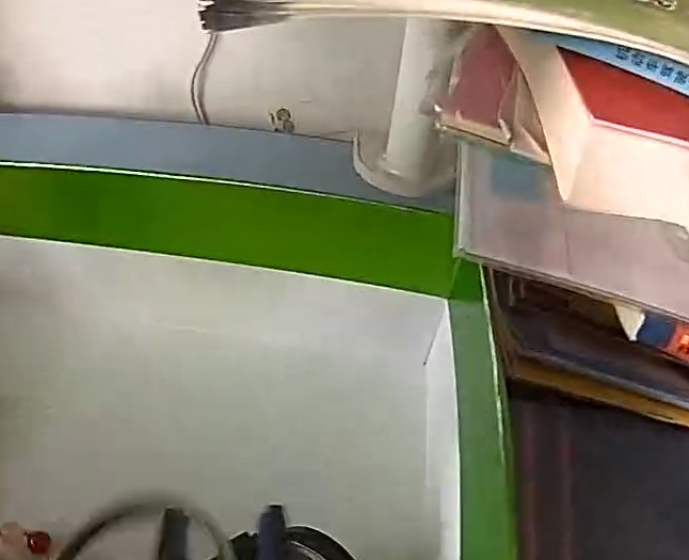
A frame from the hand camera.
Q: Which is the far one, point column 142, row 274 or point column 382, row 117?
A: point column 382, row 117
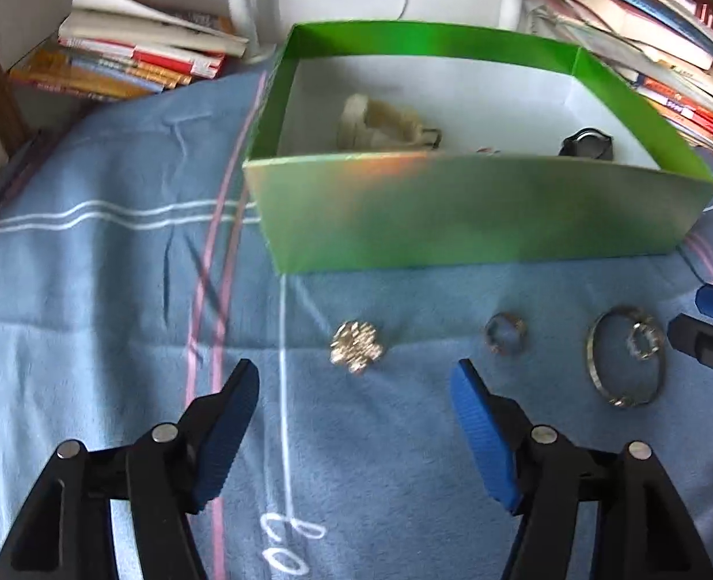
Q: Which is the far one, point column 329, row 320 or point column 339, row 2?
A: point column 339, row 2
